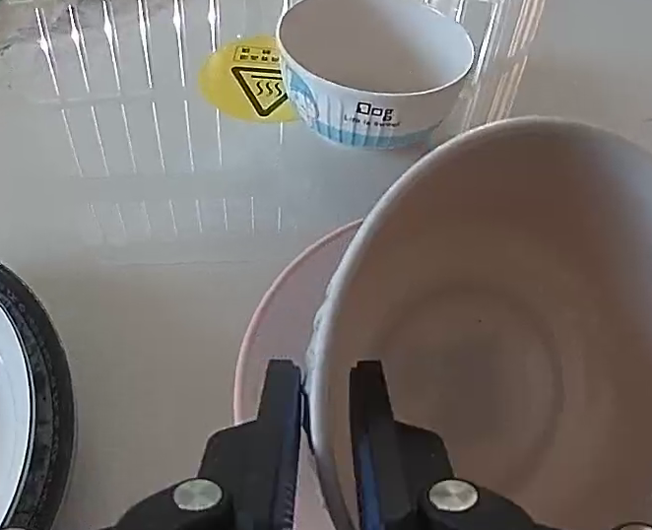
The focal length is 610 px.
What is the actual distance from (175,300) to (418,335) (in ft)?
0.540

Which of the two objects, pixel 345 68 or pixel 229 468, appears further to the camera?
pixel 345 68

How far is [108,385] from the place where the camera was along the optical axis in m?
0.261

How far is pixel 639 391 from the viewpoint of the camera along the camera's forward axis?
15.0cm

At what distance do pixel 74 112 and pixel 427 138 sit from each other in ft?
0.760

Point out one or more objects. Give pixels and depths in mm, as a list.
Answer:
- white bowl [538,324]: 162 mm
- marble table [135,175]: 335 mm
- yellow sticker [238,86]: 391 mm
- pink-rimmed bowl [277,324]: 195 mm
- dark-rimmed plate [41,324]: 240 mm

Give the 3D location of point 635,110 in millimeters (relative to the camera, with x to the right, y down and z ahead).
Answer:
(241, -115, 414)

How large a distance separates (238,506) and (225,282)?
0.221 m

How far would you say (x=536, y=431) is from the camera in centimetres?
16.2

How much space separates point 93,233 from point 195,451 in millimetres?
134

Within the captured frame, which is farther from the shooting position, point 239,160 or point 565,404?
point 239,160

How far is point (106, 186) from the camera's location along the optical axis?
32.9cm

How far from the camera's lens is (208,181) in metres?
0.337

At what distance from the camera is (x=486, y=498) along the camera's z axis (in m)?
0.081

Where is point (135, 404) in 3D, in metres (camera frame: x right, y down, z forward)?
(-0.085, 0.063, 0.256)

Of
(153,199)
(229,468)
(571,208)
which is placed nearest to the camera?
(229,468)

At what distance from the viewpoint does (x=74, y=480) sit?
23.2cm

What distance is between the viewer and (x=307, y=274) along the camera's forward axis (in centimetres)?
20.4
